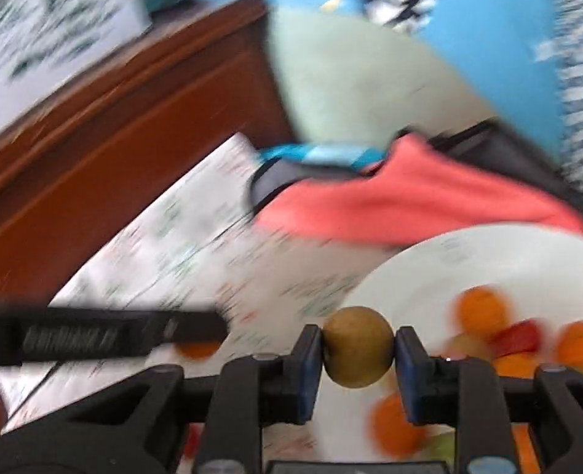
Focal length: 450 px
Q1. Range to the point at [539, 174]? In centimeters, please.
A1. Somewhere near 30.5cm.

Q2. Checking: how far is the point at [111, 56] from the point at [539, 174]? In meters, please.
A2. About 0.414m apart.

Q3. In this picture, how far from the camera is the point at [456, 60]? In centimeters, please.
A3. 31.5cm, roughly.

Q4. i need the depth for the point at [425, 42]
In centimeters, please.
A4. Around 33.1cm.

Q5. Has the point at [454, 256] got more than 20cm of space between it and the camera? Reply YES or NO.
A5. YES

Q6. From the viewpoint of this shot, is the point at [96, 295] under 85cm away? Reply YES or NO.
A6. YES

